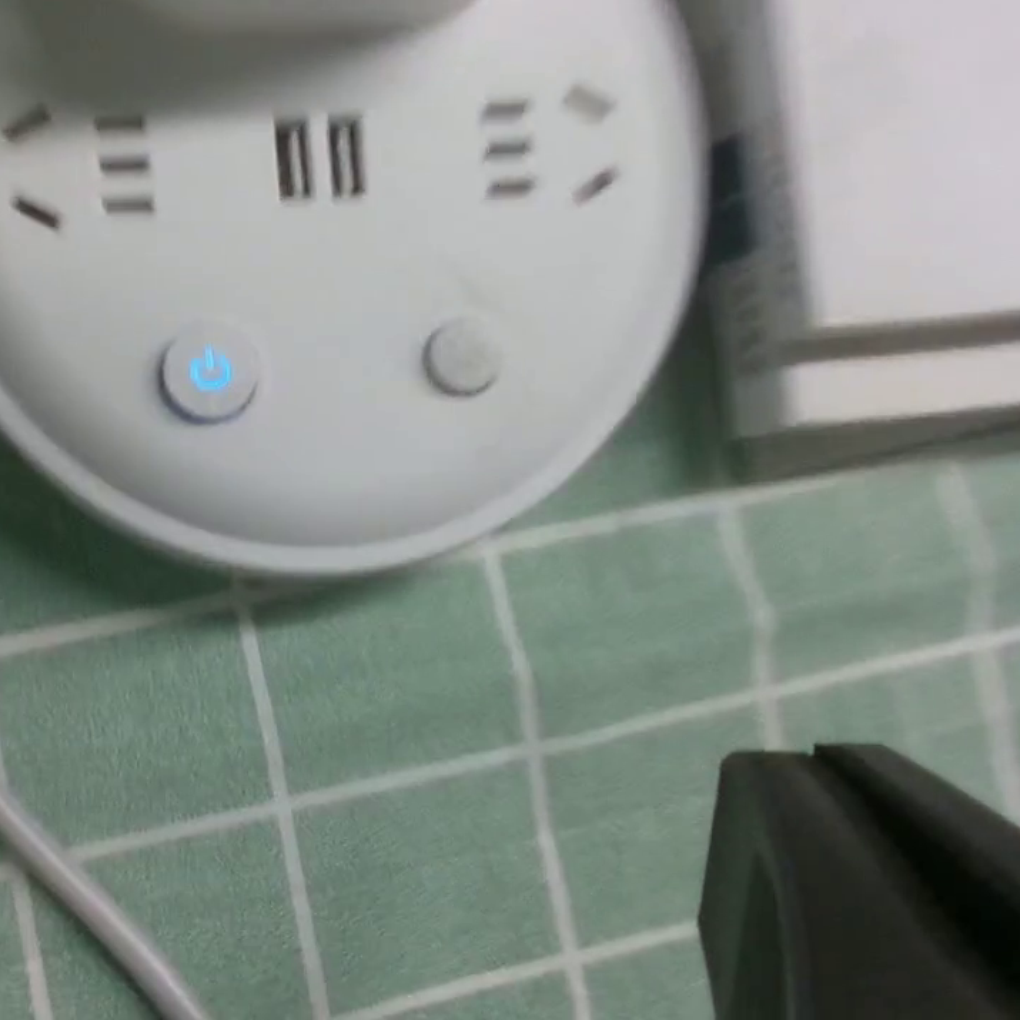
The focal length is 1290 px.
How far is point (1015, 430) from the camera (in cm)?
26.1
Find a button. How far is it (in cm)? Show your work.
Pixel: (211, 361)
Edge pixels: (161, 375), (258, 375)
Size in pixels = 258 − 161 = 97 px
Physical size ≈ 1.5 cm
Distance from the camera = focal length × physical size ÷ size in pixels = 1290 × 1.5 ÷ 97 = 19.9 cm
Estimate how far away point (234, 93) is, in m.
0.209
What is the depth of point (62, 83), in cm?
20.5
